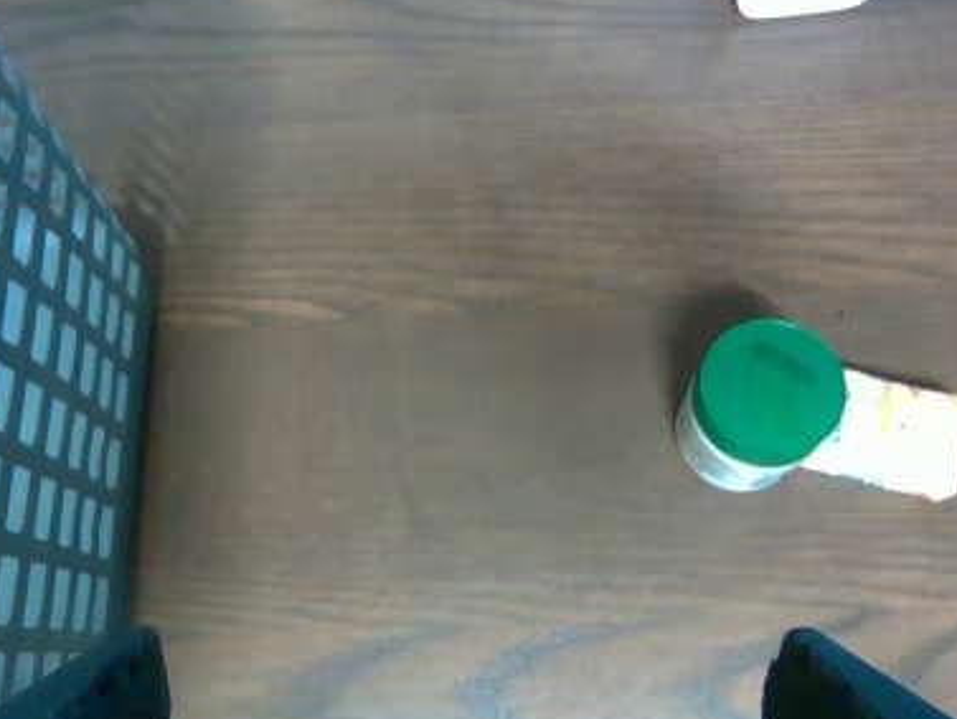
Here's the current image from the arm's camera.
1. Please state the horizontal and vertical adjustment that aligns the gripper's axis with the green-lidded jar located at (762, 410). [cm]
13.5 cm to the right / 10.1 cm down.
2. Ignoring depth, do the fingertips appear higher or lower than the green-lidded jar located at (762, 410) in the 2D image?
Lower.
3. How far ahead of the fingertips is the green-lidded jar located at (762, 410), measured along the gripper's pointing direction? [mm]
Approx. 254 mm.
